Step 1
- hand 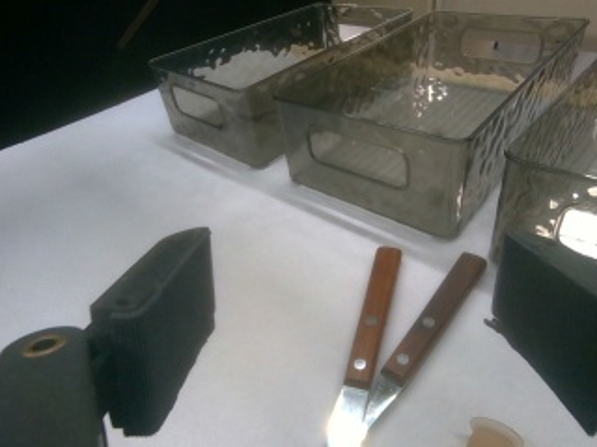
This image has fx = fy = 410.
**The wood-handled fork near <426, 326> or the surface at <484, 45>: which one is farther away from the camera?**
surface at <484, 45>

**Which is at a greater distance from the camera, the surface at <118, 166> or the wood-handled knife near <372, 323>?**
surface at <118, 166>

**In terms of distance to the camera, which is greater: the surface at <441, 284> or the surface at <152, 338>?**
surface at <441, 284>

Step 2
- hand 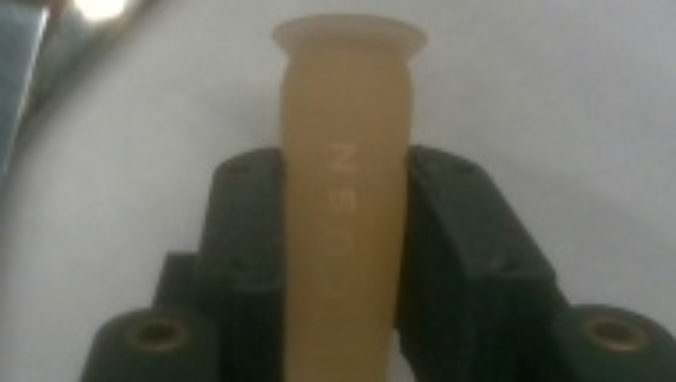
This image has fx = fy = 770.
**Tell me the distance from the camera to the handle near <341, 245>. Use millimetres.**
84

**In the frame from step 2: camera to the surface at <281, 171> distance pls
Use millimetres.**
86

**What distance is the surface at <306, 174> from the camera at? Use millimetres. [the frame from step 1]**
329

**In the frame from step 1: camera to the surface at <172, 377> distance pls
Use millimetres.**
74

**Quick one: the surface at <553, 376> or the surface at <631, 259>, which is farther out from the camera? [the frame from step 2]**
surface at <631, 259>

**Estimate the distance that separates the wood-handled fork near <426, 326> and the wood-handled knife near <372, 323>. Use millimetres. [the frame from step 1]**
28

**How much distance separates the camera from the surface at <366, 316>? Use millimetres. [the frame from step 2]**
85

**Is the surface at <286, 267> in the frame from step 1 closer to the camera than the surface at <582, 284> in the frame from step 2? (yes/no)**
no

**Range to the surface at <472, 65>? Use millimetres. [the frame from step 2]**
135

